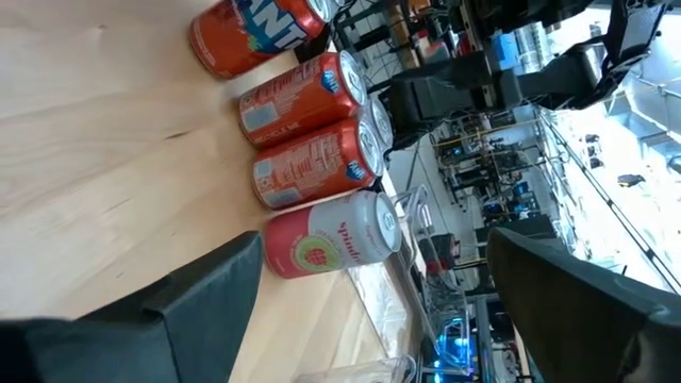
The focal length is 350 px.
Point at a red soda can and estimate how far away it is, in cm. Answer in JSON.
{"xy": [325, 164], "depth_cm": 30.9}
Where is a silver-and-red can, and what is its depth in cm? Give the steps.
Pixel: (338, 234)
Edge pixels: (324, 203), (338, 269)
Apparent size = sqrt((338 - 324)^2 + (269 - 203)^2) = 67 px
Physical size ≈ 6.1 cm
Distance from the camera = focal length * physical size / apparent size = 350 * 6.1 / 67 = 31.9 cm
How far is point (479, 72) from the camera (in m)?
0.292
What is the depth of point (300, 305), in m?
0.363
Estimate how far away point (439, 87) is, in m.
0.502
